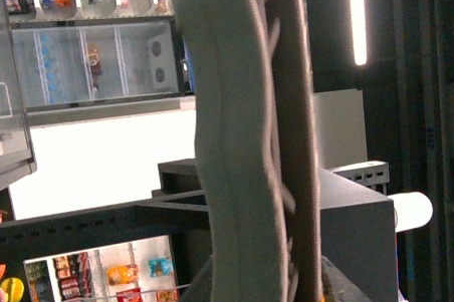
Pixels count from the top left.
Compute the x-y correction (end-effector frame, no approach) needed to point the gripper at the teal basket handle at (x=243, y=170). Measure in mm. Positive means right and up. -7, 39
